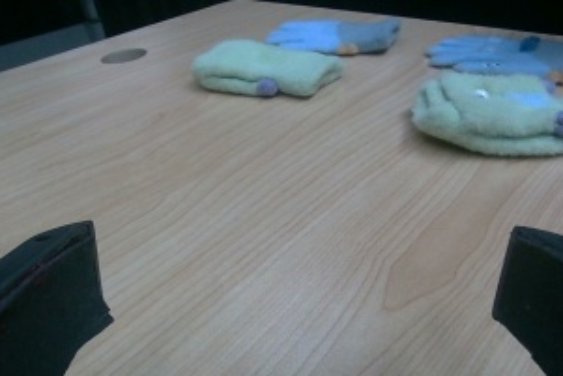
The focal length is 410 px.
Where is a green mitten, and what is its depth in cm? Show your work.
Position in the image: (244, 68)
Edges: (198, 59), (332, 81)
Size in pixels = √((332 - 198)² + (81 - 59)²) = 136 px
True size ≈ 11.0 cm
Distance from the camera = focal length · true size / size in pixels = 410 · 11.0 / 136 = 33.2 cm
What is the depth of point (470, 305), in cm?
15.2
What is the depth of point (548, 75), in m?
0.289
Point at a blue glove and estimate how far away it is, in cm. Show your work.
Position in the image: (324, 36)
Edges: (266, 40), (395, 35)
Size in pixels = √((395 - 266)² + (40 - 35)²) = 129 px
True size ≈ 12.6 cm
Distance from the camera = focal length · true size / size in pixels = 410 · 12.6 / 129 = 40.0 cm
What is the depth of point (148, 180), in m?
0.240
